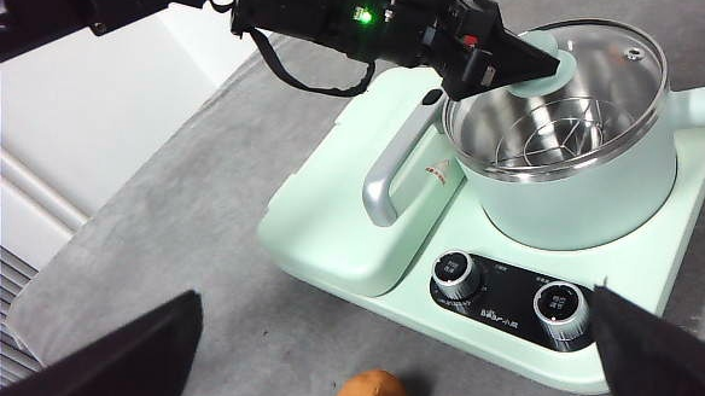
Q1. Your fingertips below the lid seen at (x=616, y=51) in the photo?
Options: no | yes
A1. yes

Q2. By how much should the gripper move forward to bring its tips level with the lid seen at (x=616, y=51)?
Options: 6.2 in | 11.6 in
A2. 11.6 in

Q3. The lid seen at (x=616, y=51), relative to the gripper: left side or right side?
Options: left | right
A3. right

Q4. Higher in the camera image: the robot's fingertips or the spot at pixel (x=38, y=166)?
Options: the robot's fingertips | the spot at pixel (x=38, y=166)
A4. the spot at pixel (x=38, y=166)

